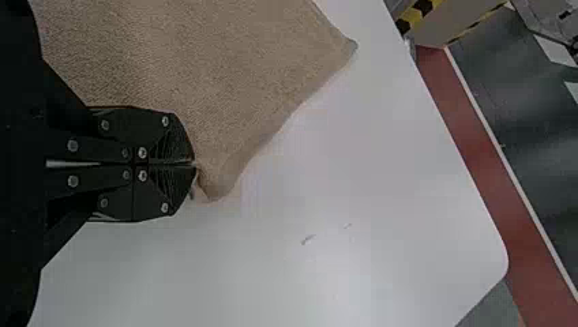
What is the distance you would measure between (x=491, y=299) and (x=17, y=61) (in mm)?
2183

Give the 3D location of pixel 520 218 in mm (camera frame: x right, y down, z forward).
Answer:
(1747, 436, 2260)

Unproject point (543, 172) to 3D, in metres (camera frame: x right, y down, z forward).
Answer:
(2.455, 0.099, 2.881)

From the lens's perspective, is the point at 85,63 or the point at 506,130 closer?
the point at 85,63

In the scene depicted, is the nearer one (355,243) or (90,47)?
(90,47)

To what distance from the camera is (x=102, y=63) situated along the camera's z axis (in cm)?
22.0

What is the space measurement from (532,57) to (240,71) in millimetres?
5722

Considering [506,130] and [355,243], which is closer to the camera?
[355,243]

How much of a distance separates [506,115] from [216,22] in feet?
11.441

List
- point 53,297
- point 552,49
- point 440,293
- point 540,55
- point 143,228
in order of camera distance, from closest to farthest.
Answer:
point 53,297 → point 143,228 → point 440,293 → point 540,55 → point 552,49

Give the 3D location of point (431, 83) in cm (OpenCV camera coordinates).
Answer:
(109.4, -62.3, 233.5)

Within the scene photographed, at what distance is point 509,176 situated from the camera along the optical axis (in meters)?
2.441

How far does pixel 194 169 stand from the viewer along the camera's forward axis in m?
0.208

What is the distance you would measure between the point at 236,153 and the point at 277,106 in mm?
70

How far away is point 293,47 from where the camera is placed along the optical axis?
1.102 feet

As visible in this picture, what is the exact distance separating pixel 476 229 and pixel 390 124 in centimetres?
18.3

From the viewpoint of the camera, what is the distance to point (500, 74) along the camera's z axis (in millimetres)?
3357

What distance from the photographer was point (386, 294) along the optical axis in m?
0.274

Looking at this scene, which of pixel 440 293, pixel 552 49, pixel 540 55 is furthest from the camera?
pixel 552 49

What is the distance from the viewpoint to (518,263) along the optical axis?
2.004 meters

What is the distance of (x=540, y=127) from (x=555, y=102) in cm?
121.5

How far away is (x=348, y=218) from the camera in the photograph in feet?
0.941

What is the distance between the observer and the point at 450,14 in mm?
2114
